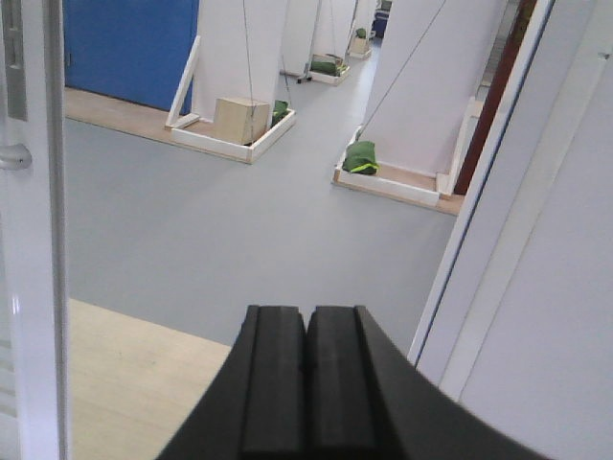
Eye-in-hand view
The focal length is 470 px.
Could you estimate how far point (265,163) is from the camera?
Point (265,163) sits about 2807 millimeters away.
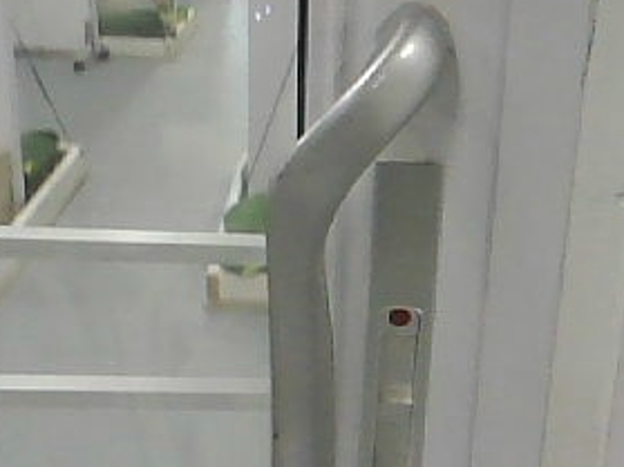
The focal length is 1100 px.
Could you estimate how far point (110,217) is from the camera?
Point (110,217) sits about 492 millimeters away.
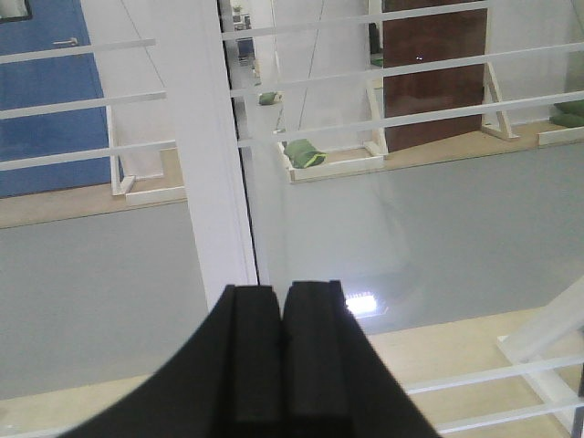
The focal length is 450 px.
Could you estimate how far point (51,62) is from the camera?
Point (51,62) sits about 530 millimeters away.
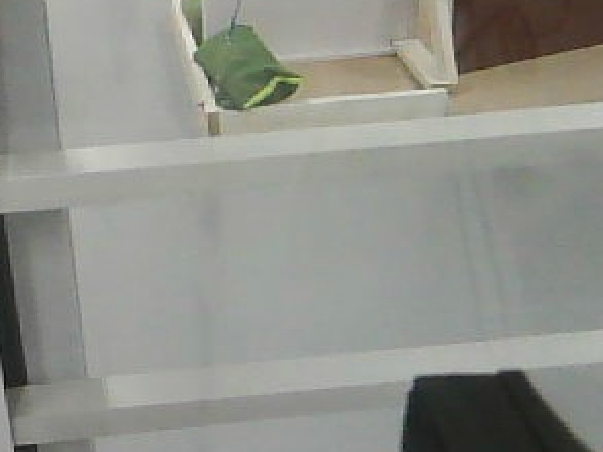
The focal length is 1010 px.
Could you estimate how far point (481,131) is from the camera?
Point (481,131) sits about 275 millimeters away.
